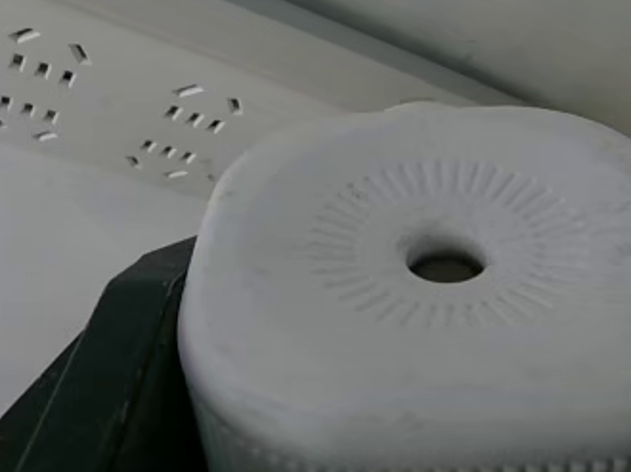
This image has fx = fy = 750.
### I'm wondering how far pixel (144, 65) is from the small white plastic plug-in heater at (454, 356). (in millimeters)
163 mm.

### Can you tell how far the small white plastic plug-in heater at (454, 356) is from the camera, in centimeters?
6.5 cm.

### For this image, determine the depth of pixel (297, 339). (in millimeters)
67 mm.

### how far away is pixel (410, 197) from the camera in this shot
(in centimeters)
8.4 cm.

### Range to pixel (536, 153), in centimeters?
8.7 cm.

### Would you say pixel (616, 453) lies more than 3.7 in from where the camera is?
Nope.

